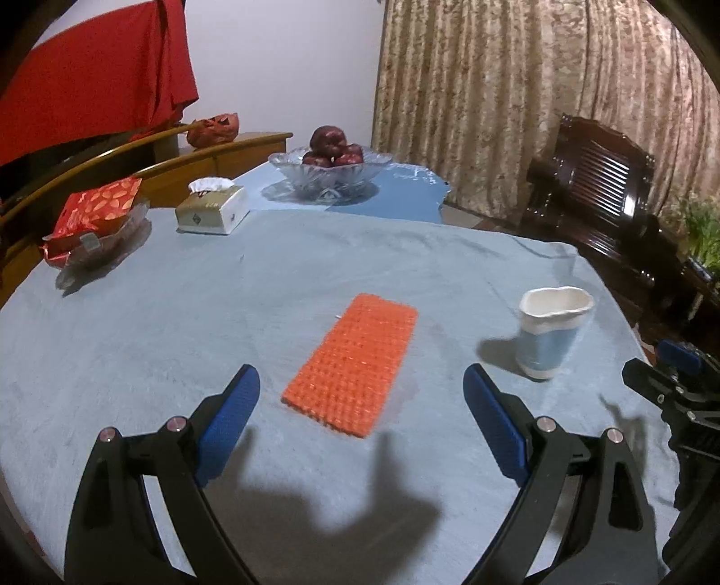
**Question:** Check whether the distance from the camera to the point at x=377, y=400 is below 13 inches.
**Answer:** Yes.

**Question:** Check whether the distance from the camera to the point at x=136, y=341 is below 5 inches.
**Answer:** No.

**Question:** Check whether the distance from the camera to the point at x=346, y=381 is below 5 inches.
**Answer:** No.

